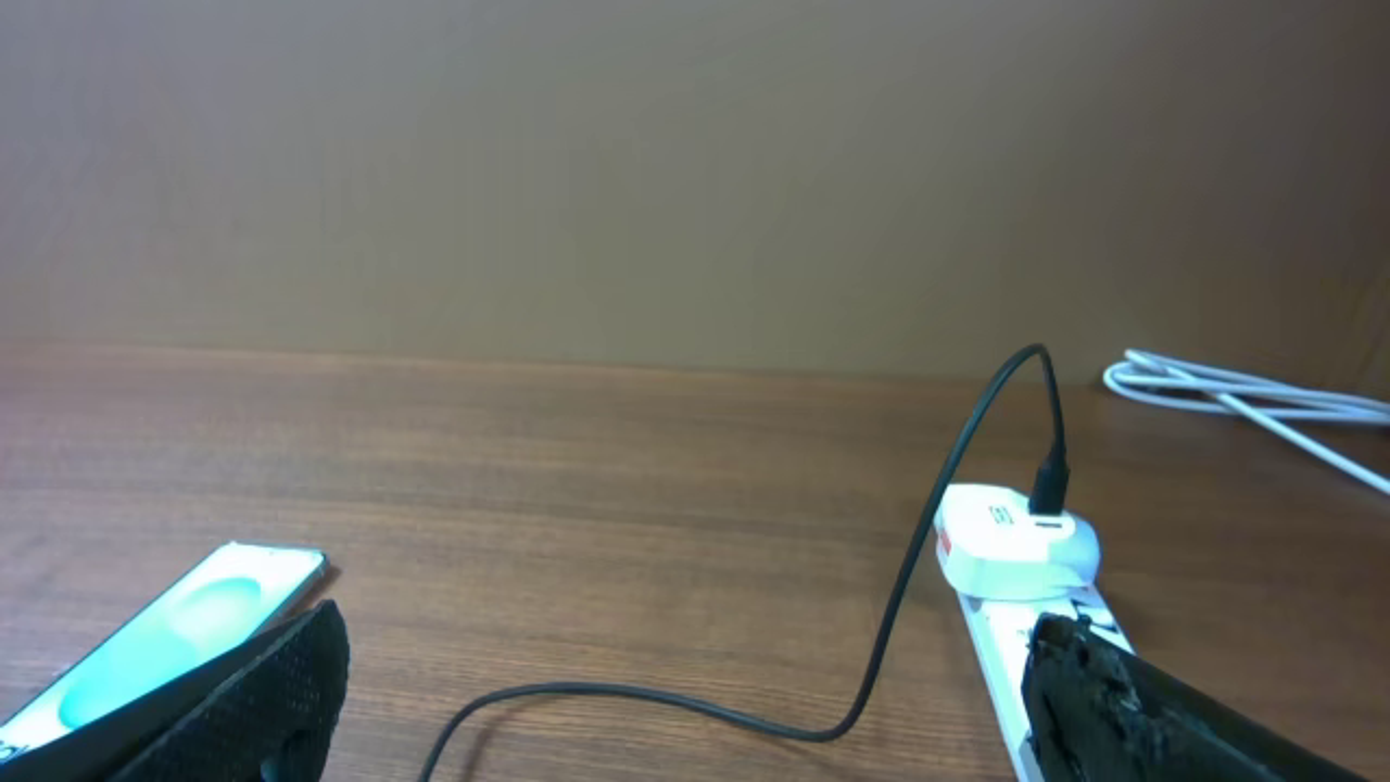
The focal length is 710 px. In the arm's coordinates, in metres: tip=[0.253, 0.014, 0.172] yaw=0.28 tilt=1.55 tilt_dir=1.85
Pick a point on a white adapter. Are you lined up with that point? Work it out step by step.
White adapter: pixel (1021, 557)
Where the gripper would land if lowered straight down: below the image
Gap right in the image ≈ 0.156 m
Gap up in the image ≈ 0.191 m
Image right, in the arm's axes = (cos(yaw), sin(yaw)) = (cos(0.28), sin(0.28)) = (0.961, 0.276)
Image up, in the arm's axes = (-sin(yaw), cos(yaw)) = (-0.276, 0.961)
Move = gap right * image right + gap up * image up = 0.156 * (0.961, 0.276) + 0.191 * (-0.276, 0.961) = (0.097, 0.227) m
Target = tip + move = (0.253, 0.014) + (0.097, 0.227) = (0.350, 0.241) m
Length of the move = sqrt(0.097^2 + 0.227^2) = 0.247 m
Lined up (within 0.02 m)? 0.247 >= 0.02, so no
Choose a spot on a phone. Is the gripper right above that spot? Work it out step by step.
Phone: pixel (253, 578)
Where the gripper would land if lowered straight down: below the image
Gap right in the image ≈ -0.228 m
Gap up in the image ≈ 0.218 m
Image right, in the arm's axes = (cos(yaw), sin(yaw)) = (cos(0.28), sin(0.28)) = (0.961, 0.276)
Image up, in the arm's axes = (-sin(yaw), cos(yaw)) = (-0.276, 0.961)
Move = gap right * image right + gap up * image up = -0.228 * (0.961, 0.276) + 0.218 * (-0.276, 0.961) = (-0.279, 0.147) m
Target = tip + move = (0.253, 0.014) + (-0.279, 0.147) = (-0.026, 0.161) m
Length of the move = sqrt((-0.279)^2 + 0.147^2) = 0.315 m
Lined up (within 0.02 m)? 0.315 >= 0.02, so no
